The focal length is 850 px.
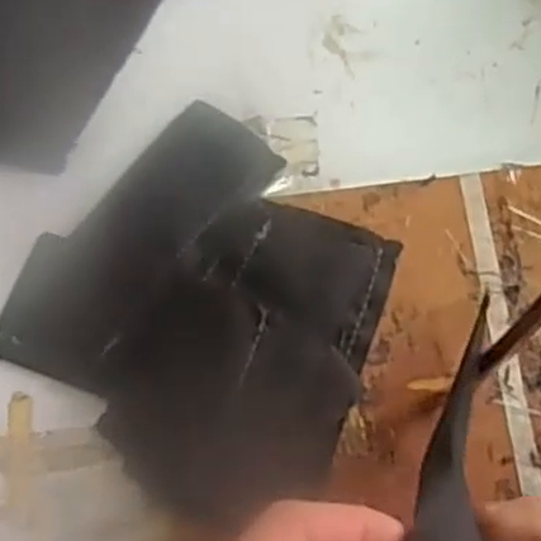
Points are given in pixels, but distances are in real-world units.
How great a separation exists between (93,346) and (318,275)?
97 millimetres

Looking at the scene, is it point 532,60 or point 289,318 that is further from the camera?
point 532,60

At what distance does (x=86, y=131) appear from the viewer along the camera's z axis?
1.276 feet

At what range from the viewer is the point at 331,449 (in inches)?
13.43

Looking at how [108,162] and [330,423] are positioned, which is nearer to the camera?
[330,423]

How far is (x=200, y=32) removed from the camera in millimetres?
402

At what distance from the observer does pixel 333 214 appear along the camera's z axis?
1.192ft

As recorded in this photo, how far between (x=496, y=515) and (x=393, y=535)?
2.8 centimetres

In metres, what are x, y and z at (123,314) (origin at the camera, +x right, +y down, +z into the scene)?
(-0.060, 0.017, 0.359)

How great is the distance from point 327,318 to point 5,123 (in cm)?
16.9

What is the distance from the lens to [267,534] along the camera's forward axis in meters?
0.21

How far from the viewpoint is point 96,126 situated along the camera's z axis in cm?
39.0

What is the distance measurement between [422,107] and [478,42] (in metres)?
0.04

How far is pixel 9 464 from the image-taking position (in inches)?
14.23

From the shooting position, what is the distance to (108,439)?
0.36 m

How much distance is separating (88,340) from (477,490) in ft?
0.55

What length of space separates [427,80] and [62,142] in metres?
0.17

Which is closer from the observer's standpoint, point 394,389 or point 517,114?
point 394,389

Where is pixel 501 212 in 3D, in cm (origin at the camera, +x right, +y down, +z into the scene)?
(10.0, -2.5, 36.1)

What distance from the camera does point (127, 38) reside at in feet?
1.31

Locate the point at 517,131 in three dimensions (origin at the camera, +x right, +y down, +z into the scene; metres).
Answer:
(0.115, -0.065, 0.383)
